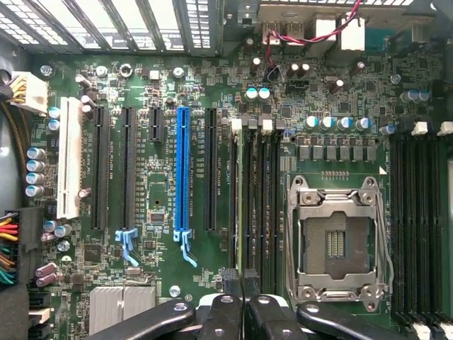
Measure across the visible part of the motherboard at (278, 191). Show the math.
Real span ≈ 30.7 cm
Opposite edges: (31, 198), (433, 188)
Span in pixels = sqrt((433 - 31)^2 + (198 - 188)^2) = 402 px
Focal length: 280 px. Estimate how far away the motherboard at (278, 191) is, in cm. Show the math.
Distance from the camera = focal length * real span / span in pixels = 280 * 30.7 / 402 = 21.4 cm
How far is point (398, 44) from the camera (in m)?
0.21
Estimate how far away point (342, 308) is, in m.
0.21
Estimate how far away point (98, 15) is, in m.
0.17
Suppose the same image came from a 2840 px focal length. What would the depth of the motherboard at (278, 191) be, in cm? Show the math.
Distance from the camera = focal length * real span / span in pixels = 2840 * 30.7 / 402 = 216.9 cm
